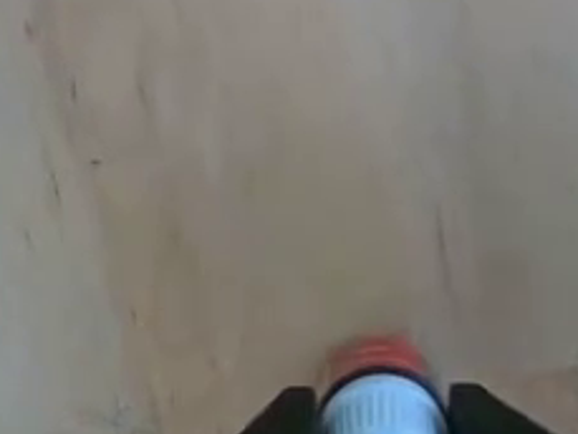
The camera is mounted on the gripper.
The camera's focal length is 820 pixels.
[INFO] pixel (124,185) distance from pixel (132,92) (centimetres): 1.5
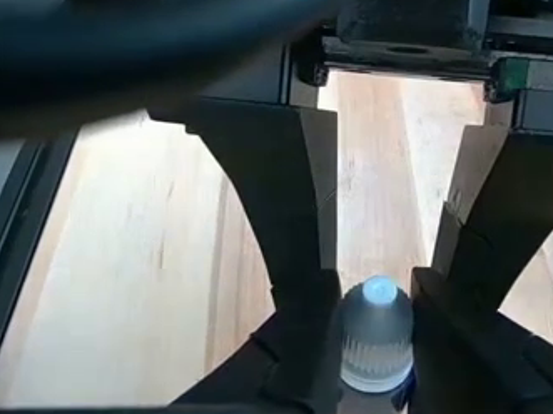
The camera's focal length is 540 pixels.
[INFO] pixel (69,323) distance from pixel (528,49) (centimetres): 16.0
